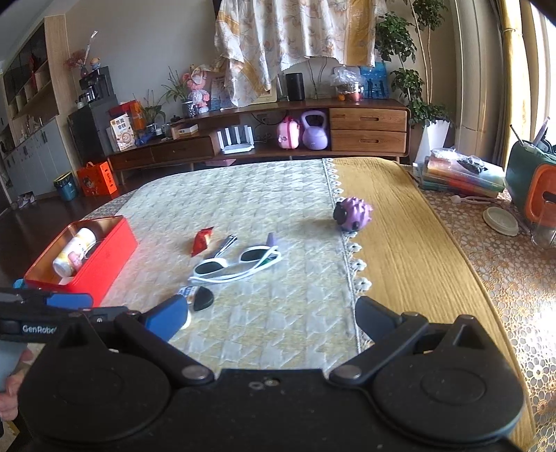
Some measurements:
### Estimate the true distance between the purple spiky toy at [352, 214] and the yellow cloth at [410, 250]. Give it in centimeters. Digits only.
10.0

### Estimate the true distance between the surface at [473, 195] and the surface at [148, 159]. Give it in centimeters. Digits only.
219.1

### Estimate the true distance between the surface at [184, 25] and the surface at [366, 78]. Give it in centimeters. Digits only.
147.2

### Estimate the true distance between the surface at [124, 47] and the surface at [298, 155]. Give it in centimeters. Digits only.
196.6

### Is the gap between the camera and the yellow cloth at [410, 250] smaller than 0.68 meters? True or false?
true

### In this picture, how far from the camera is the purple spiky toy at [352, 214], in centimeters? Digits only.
35.9

